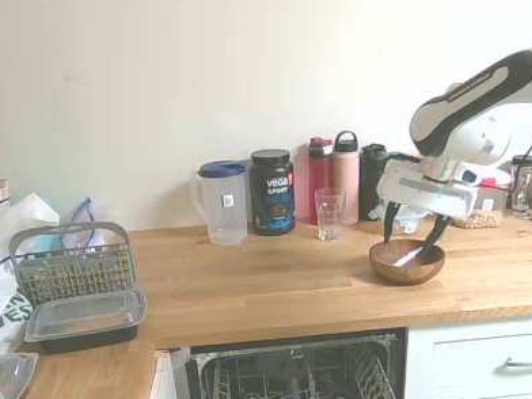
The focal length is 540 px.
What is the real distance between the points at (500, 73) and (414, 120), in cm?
17.2
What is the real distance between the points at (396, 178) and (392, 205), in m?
0.060
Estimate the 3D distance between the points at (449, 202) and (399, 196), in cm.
10.5
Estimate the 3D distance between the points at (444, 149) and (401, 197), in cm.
18.2
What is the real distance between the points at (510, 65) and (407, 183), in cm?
33.6
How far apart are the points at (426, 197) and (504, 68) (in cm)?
33.9
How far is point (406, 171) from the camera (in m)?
1.072
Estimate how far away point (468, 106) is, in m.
0.846
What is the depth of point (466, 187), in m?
1.077
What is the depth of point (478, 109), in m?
0.837
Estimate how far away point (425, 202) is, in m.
1.099
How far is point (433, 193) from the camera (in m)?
1.092
